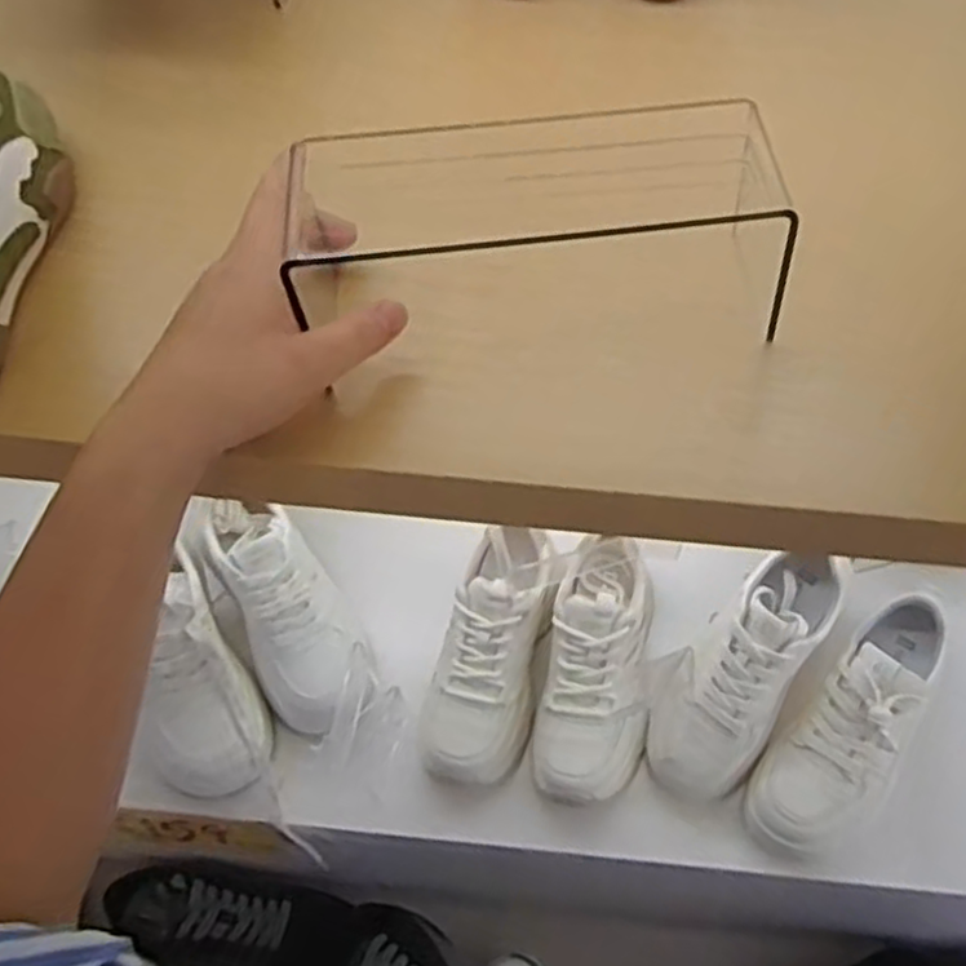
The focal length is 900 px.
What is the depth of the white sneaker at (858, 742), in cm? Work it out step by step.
Opposite edges: (940, 604), (766, 847)
True size across the view ≈ 23.9 cm
Apparent size = sqrt((940 - 766)^2 + (847 - 604)^2) = 299 px
Distance from the camera = focal length * true size / apparent size = 900 * 23.9 / 299 = 71.9 cm
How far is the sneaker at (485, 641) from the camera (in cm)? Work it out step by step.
Opposite edges: (522, 527), (459, 784)
True size across the view ≈ 22.0 cm
Apparent size = sqrt((522 - 459)^2 + (784 - 527)^2) = 265 px
Distance from the camera = focal length * true size / apparent size = 900 * 22.0 / 265 = 74.7 cm
